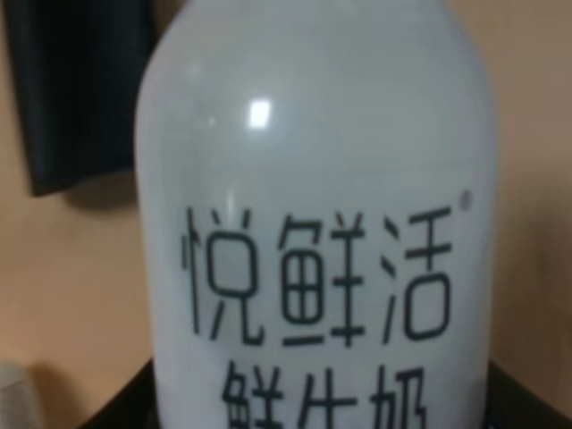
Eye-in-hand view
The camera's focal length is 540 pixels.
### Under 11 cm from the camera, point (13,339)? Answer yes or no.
No.

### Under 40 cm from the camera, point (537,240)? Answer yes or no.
Yes.

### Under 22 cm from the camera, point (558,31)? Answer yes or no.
No.

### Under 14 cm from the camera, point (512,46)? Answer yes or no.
No.

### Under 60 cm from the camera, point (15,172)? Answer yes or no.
Yes.

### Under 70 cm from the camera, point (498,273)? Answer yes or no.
Yes.

